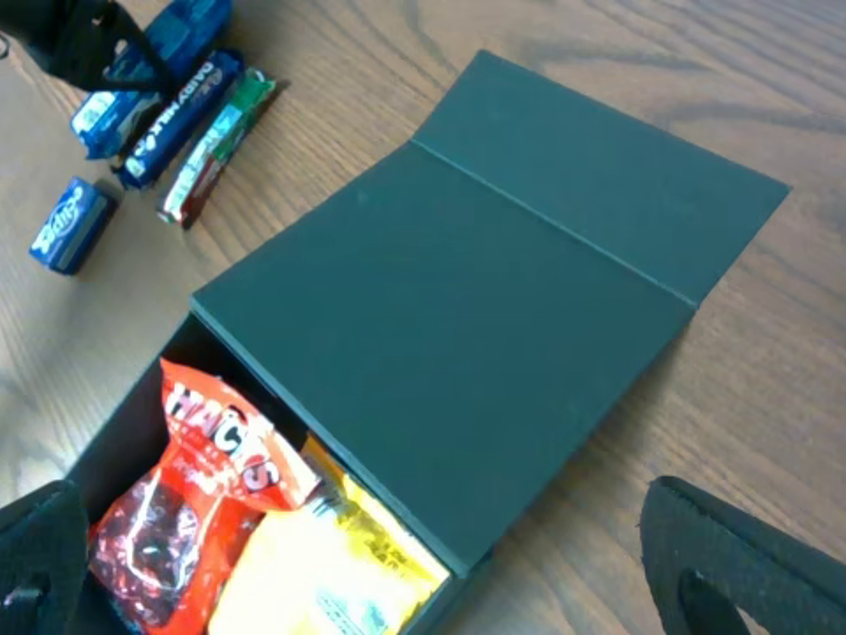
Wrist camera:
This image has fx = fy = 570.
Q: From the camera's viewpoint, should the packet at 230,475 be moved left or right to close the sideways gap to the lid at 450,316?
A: right
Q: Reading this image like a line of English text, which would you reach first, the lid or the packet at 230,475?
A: the packet
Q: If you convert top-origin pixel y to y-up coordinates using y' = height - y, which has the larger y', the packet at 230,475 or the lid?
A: the lid
